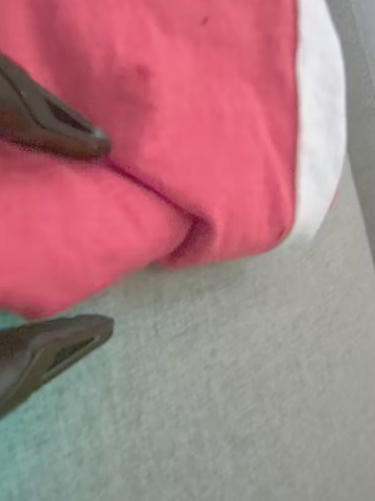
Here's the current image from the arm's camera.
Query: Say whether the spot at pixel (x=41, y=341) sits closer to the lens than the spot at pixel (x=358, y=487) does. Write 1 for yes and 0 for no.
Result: 1
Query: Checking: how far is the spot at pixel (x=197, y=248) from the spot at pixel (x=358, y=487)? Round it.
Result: Close to 17cm.
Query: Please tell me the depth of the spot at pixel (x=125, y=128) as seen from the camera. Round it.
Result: Roughly 10cm from the viewpoint.
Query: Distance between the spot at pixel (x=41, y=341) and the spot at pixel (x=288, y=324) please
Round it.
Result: My estimate is 12cm.
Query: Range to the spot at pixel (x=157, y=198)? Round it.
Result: Approximately 11cm.
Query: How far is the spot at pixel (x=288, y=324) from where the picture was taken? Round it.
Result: The camera is 17cm from the spot at pixel (x=288, y=324).
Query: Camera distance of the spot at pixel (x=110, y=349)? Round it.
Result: It's roughly 11cm from the lens.
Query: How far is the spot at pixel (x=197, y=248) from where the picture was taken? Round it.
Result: I'd estimate 11cm.
